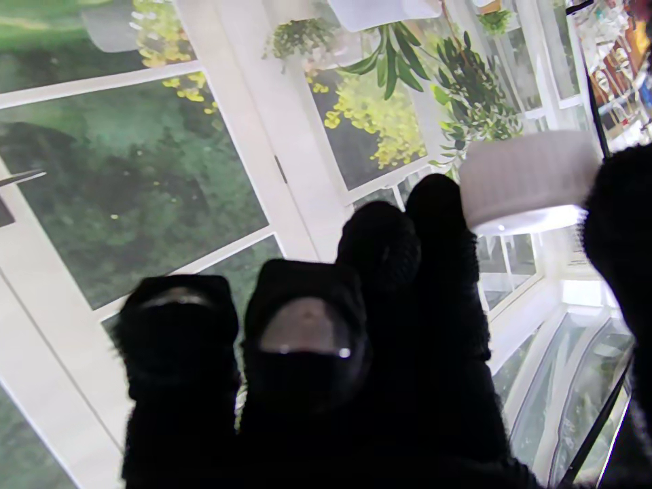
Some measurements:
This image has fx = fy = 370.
In camera coordinates, the point at (80, 186) has a depth of thirty-seven centimetres.
Depth comparison of the point at (2, 326) and the point at (342, 39): the farther is the point at (342, 39).
The distance of the point at (249, 94) from the point at (158, 21) is about twelve centimetres.
Judging by eye, the point at (158, 21) is forty-one centimetres from the camera.
Measured from the camera, the point at (249, 94) is forty-six centimetres away.
The point at (502, 120) lies at roughly eighty-one centimetres from the camera.
The Euclidean distance from the point at (2, 326) to the point at (342, 39) measures fifty-three centimetres.
